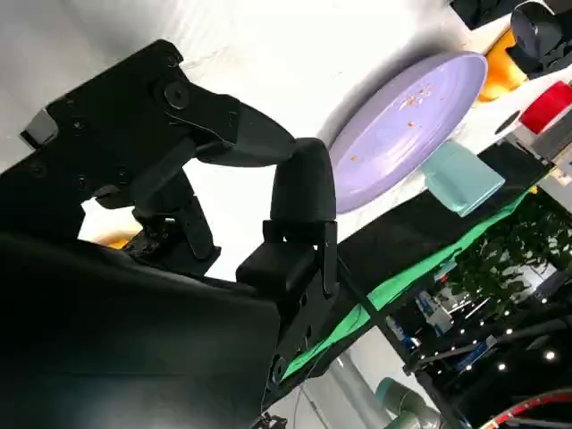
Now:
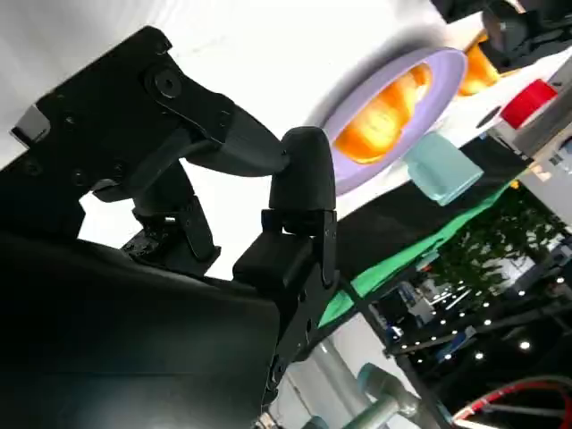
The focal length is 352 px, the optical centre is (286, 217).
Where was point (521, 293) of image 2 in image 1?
[544, 301]
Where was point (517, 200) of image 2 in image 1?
[536, 205]
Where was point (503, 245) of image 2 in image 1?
[523, 251]
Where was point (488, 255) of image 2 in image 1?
[507, 262]
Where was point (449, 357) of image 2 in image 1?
[469, 367]
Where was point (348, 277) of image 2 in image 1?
[364, 291]
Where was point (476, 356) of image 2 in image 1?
[499, 366]
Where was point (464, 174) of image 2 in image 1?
[484, 183]
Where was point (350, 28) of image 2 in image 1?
[364, 33]
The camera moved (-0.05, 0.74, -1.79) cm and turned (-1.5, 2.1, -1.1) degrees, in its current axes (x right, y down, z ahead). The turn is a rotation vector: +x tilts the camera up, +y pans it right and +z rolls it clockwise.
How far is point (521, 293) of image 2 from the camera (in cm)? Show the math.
Same point in image 1: (544, 301)
Lens distortion: small
Corrected for the turn = (544, 301) rotated by (1.5, -2.1, 1.1) degrees = (522, 294)
Disparity in x = 522 - 521 = 1 px, too small to triangulate
Depth by eye ≈ 489.1 cm
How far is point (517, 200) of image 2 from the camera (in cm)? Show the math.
Same point in image 1: (536, 205)
Lens distortion: small
Corrected for the turn = (536, 205) rotated by (1.5, -2.1, 1.1) degrees = (518, 201)
Disparity in x = 518 - 517 = 1 px, too small to triangulate
Depth by eye ≈ 379.6 cm
